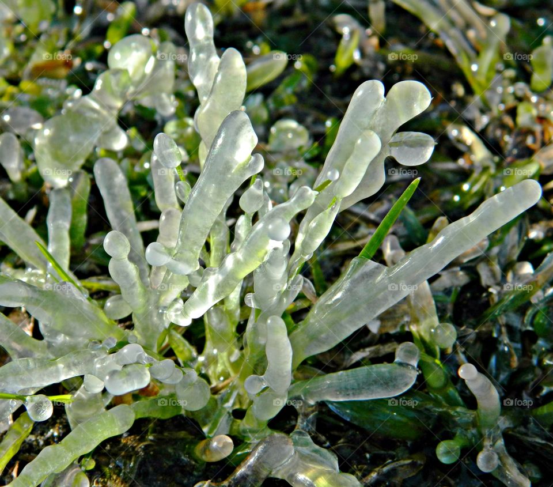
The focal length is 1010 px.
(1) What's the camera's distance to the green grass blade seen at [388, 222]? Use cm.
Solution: 24.9cm
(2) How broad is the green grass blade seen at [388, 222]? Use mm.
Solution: 3mm
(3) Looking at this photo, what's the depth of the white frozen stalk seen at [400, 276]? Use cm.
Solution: 23.9cm
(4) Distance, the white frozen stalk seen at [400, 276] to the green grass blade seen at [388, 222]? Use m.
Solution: 0.017m
